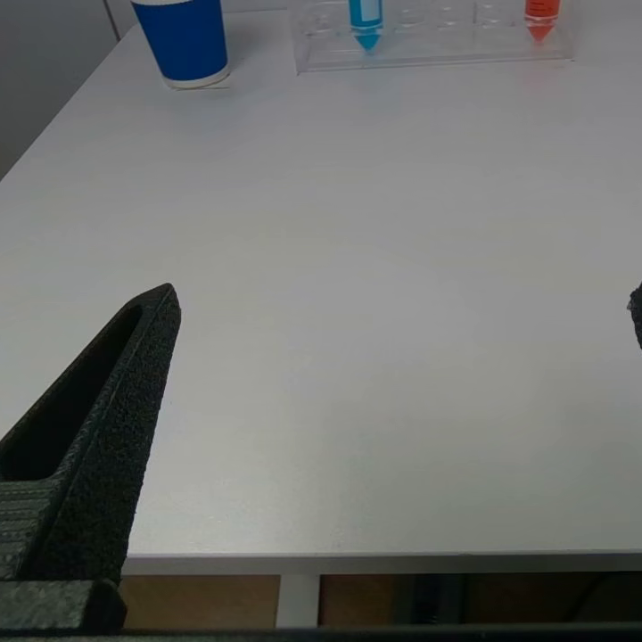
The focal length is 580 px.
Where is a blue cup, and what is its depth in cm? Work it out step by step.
Location: (184, 29)
Endpoints: (150, 45), (225, 36)
Size in pixels = √((225 - 150)² + (45 - 36)²) = 76 px
Real size ≈ 6.3 cm
Distance from the camera = focal length × real size / size in pixels = 580 × 6.3 / 76 = 48.1 cm
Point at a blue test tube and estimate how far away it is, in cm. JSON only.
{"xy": [366, 37], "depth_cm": 51.2}
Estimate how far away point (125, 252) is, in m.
0.354
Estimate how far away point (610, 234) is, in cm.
33.6
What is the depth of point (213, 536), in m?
0.224
